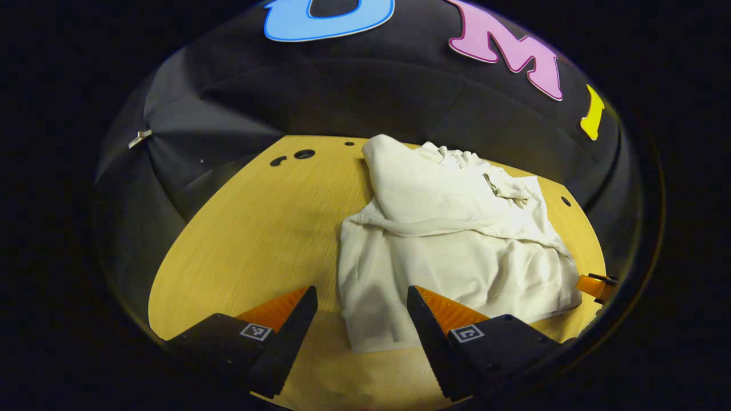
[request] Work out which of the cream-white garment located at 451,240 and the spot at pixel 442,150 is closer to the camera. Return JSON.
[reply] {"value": "cream-white garment located at 451,240"}
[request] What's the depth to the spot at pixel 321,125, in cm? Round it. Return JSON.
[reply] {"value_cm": 45}
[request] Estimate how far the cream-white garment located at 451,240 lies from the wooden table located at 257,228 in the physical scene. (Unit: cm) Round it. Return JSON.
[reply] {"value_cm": 29}
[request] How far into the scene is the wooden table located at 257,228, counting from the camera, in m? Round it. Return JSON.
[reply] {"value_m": 0.25}
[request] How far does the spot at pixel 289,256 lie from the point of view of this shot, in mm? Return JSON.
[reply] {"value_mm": 216}
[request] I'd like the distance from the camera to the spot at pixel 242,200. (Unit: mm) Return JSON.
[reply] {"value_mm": 297}
